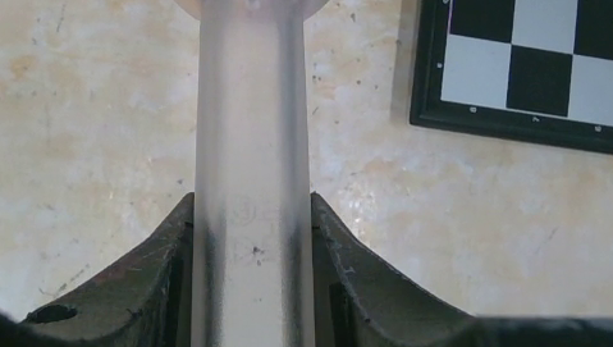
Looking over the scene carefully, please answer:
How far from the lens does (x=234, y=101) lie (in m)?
0.12

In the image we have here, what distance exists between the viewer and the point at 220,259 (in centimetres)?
10.8

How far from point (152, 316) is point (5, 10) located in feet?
0.90

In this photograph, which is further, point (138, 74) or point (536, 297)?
point (536, 297)

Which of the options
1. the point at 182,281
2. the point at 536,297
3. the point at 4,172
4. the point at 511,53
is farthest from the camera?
the point at 536,297

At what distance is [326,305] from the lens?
0.09m

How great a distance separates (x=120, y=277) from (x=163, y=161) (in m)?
0.21

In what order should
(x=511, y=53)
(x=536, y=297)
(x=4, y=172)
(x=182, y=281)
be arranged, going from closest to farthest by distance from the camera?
1. (x=182, y=281)
2. (x=4, y=172)
3. (x=511, y=53)
4. (x=536, y=297)

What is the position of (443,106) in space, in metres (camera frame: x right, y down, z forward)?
(0.072, -0.035, 0.295)

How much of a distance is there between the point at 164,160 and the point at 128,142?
21 mm

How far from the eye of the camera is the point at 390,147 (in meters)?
0.31

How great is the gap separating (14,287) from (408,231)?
0.21 metres

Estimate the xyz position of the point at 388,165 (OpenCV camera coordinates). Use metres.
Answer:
(0.045, -0.005, 0.312)

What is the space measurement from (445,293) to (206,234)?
0.23m

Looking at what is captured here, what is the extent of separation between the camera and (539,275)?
324 millimetres

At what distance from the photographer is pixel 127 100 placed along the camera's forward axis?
291 mm

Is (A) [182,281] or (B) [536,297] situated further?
(B) [536,297]

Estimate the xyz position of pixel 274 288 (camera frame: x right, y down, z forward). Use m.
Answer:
(-0.006, 0.022, 0.107)

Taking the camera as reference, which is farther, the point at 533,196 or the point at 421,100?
the point at 533,196

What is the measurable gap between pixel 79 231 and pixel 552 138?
256 millimetres

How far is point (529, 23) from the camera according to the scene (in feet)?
0.99

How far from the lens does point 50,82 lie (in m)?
0.28

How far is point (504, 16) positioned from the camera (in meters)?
0.30
